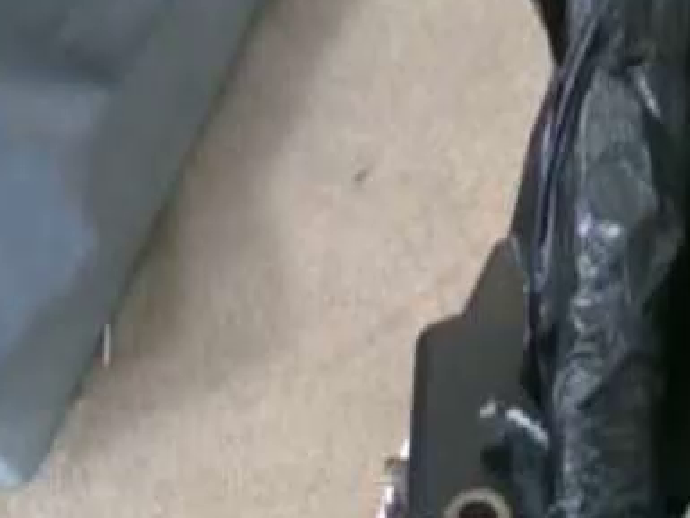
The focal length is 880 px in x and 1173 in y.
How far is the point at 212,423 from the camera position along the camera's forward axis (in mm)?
506

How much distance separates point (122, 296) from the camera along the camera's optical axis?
583 millimetres

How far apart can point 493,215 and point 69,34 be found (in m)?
0.24

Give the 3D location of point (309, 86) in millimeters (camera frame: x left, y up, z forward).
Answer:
(22, 89, 621)

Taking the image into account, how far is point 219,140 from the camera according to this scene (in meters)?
0.63

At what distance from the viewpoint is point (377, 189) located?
21.64 inches

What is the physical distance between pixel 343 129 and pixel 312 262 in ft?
0.27

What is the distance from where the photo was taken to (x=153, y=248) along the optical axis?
598 millimetres

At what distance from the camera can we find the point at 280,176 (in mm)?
585

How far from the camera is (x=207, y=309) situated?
0.55 metres

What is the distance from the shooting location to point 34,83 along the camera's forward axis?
1.370ft

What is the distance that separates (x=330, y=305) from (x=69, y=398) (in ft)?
0.55

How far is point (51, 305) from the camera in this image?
15.73 inches

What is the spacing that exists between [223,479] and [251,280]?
0.10 metres

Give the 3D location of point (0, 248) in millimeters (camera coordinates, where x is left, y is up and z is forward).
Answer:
(141, 3, 382)

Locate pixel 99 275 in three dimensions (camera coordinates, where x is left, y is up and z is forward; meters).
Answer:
(0.144, -0.008, 0.544)

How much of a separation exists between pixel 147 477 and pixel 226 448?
4.8 centimetres
